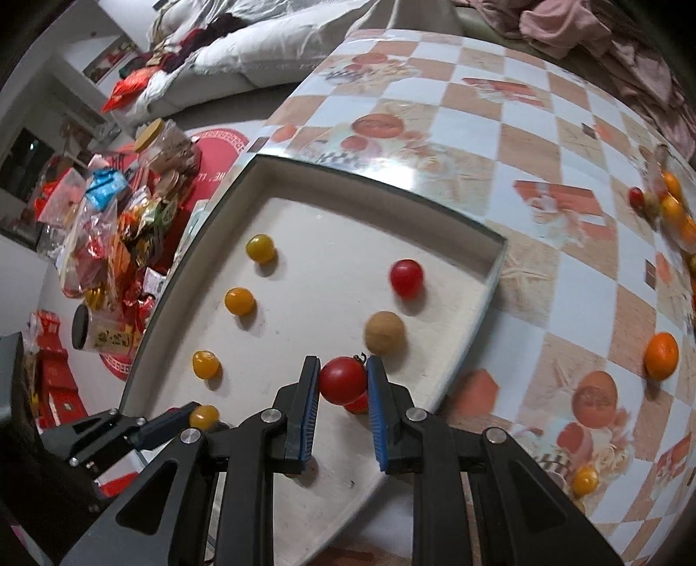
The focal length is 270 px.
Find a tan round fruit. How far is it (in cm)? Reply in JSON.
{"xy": [384, 333], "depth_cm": 14.6}
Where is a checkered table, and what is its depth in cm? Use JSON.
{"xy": [543, 183], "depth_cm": 16.2}
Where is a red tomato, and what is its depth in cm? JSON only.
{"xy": [343, 380], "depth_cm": 10.8}
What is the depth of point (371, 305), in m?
0.173
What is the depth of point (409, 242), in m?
0.179
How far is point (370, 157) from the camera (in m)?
0.209
